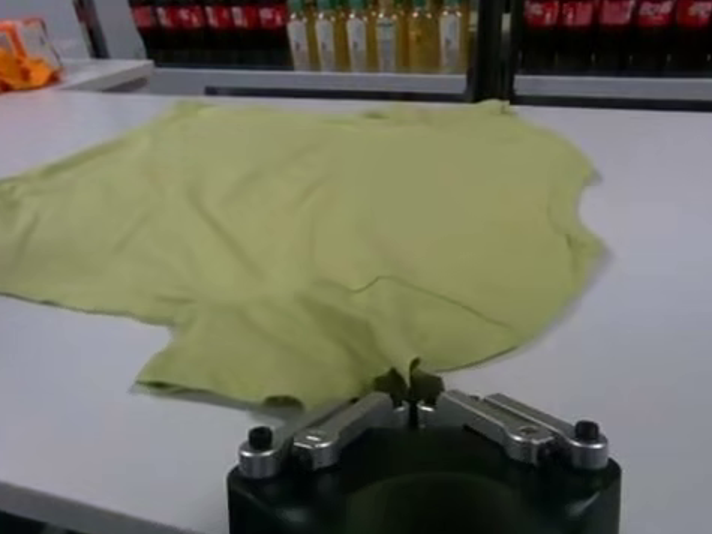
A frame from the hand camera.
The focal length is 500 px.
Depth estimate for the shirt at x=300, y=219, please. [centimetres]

about 39.3 centimetres

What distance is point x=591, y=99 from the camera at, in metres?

about 1.147 metres

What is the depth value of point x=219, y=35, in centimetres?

about 125.1 centimetres

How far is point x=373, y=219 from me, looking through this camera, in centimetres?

about 38.4 centimetres

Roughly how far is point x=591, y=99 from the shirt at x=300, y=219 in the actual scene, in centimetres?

about 103.2 centimetres

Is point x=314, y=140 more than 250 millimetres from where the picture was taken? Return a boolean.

true

